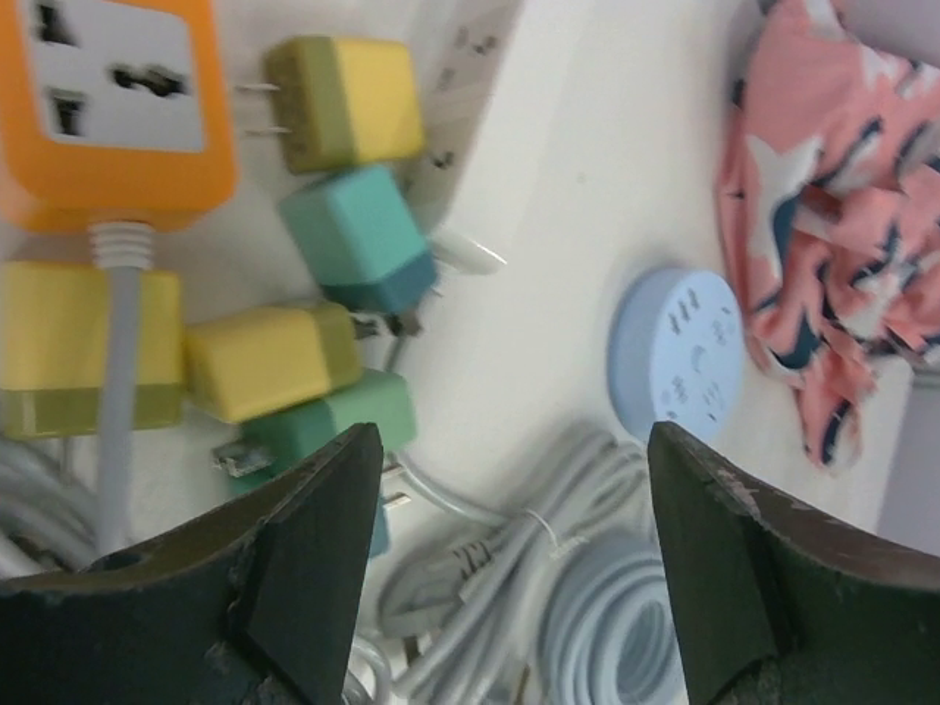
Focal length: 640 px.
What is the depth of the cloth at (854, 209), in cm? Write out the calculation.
True size: about 23.7 cm
Edges: (776, 376), (924, 63)
Size in the image = sqrt((924 - 776)^2 + (376 - 63)^2) = 346 px
Depth = focal length * true size / size in the image = 640 * 23.7 / 346 = 43.8 cm
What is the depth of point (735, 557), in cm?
9.0
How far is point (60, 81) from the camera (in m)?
0.138
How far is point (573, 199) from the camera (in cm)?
33.0
